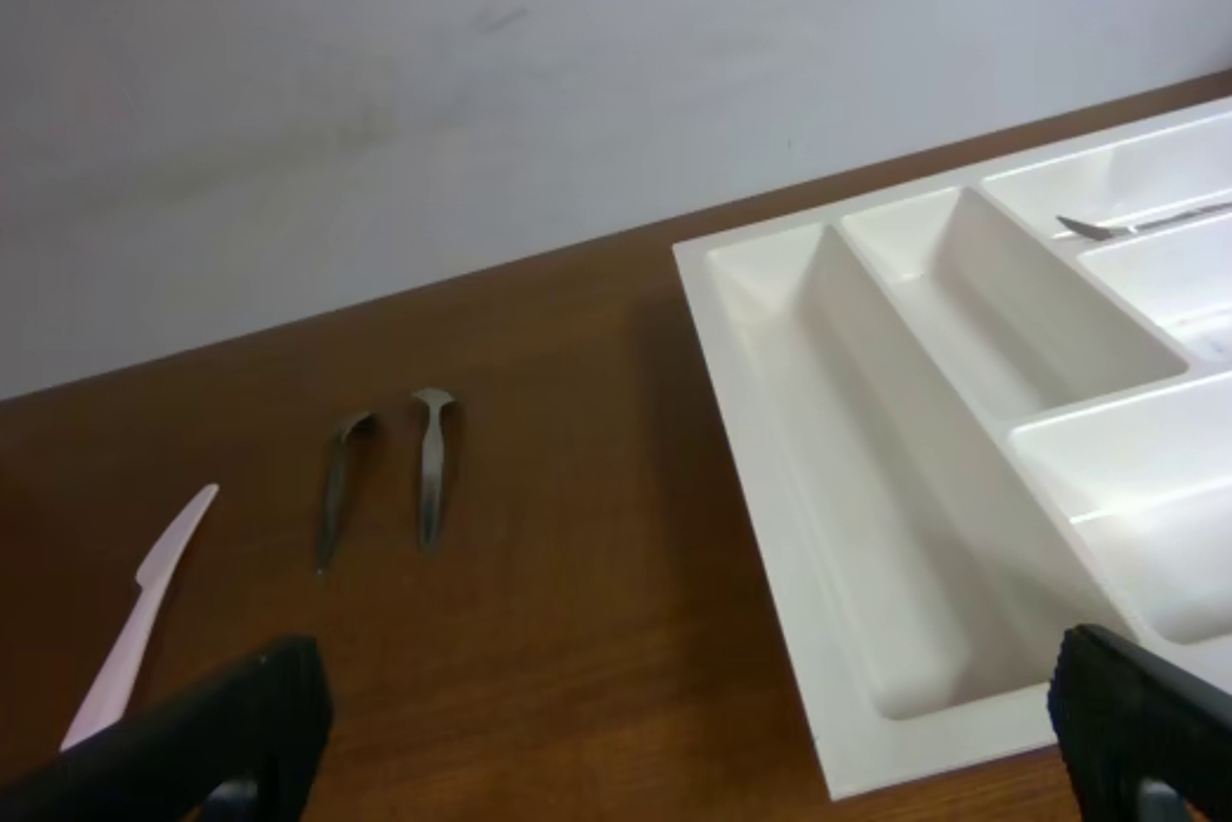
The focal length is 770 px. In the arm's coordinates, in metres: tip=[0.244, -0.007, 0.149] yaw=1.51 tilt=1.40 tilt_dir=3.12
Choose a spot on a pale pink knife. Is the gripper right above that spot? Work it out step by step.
Pale pink knife: pixel (105, 705)
Where the gripper would land: below the image
Offset right in the image ≈ -0.297 m
Offset up in the image ≈ 0.129 m
Image right, in the arm's axes = (cos(yaw), sin(yaw)) = (cos(1.51), sin(1.51)) = (0.061, 0.998)
Image up, in the arm's axes = (-sin(yaw), cos(yaw)) = (-0.998, 0.061)
Move = offset right * image right + offset up * image up = -0.297 * (0.061, 0.998) + 0.129 * (-0.998, 0.061) = (-0.147, -0.289) m
New position = tip + move = (0.244, -0.007) + (-0.147, -0.289) = (0.097, -0.296) m
Length of the move = sqrt((-0.147)^2 + (-0.289)^2) = 0.324 m
Lined up (within 0.02 m)? 0.324 >= 0.02, so no
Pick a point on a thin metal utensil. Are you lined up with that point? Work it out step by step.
Thin metal utensil: pixel (359, 421)
Where the gripper would land: below the image
Offset right in the image ≈ -0.248 m
Offset up in the image ≈ 0.314 m
Image right, in the arm's axes = (cos(yaw), sin(yaw)) = (cos(1.51), sin(1.51)) = (0.061, 0.998)
Image up, in the arm's axes = (-sin(yaw), cos(yaw)) = (-0.998, 0.061)
Move = offset right * image right + offset up * image up = -0.248 * (0.061, 0.998) + 0.314 * (-0.998, 0.061) = (-0.328, -0.228) m
New position = tip + move = (0.244, -0.007) + (-0.328, -0.228) = (-0.084, -0.235) m
Length of the move = sqrt((-0.328)^2 + (-0.228)^2) = 0.399 m
Lined up (within 0.02 m)? 0.399 >= 0.02, so no
